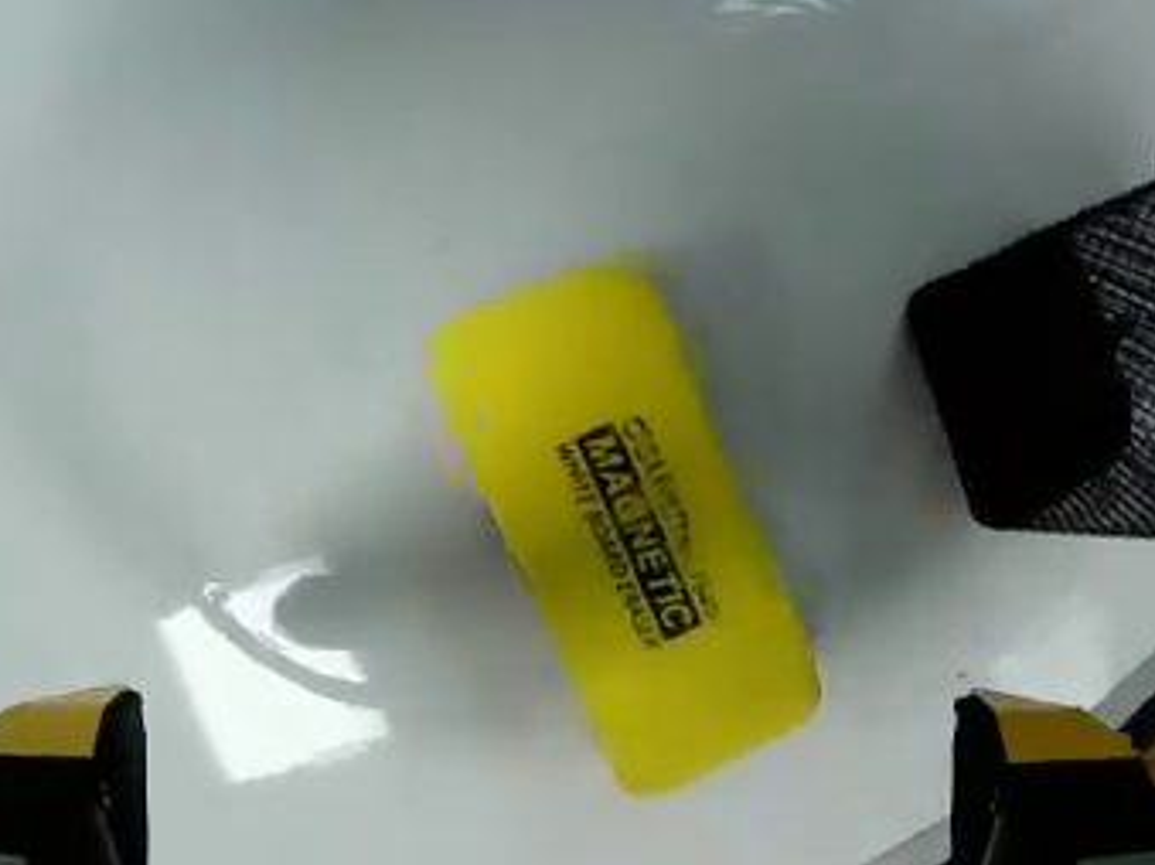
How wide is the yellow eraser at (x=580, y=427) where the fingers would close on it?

About 0.046 meters.

